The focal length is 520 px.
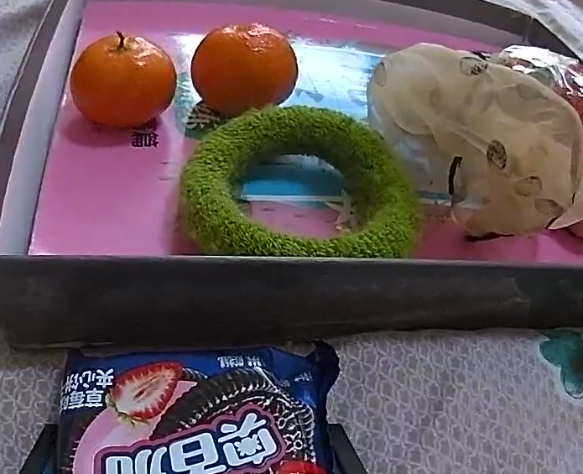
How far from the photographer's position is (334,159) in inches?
6.84

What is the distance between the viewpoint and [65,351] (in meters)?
0.122

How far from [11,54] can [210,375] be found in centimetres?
18.8

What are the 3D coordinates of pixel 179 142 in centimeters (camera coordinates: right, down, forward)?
(-3.9, -3.5, 18.3)

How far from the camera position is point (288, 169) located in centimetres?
18.3

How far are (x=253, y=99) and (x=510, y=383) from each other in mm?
130

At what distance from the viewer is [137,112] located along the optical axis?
0.172 m

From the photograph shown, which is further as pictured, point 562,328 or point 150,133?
point 150,133

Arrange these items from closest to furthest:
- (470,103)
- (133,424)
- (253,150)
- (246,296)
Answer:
(133,424), (246,296), (470,103), (253,150)

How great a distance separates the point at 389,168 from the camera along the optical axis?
162 mm

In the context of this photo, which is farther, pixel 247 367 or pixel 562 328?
pixel 562 328

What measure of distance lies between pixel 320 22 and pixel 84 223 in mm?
195

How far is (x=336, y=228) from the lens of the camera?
16.7 cm

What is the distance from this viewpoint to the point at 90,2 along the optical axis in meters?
0.249

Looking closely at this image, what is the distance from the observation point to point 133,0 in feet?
0.849

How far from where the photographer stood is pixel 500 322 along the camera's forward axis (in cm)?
15.1

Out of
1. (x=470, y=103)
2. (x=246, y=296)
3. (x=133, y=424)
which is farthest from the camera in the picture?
(x=470, y=103)

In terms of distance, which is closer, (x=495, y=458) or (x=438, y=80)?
(x=495, y=458)

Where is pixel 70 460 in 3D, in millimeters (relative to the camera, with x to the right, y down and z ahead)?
(-42, 43, 86)

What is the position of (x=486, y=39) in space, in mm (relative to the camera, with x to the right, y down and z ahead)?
(137, -136, 319)

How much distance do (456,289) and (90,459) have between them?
0.327ft

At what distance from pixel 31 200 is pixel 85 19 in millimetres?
142

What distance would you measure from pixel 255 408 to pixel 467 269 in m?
0.066
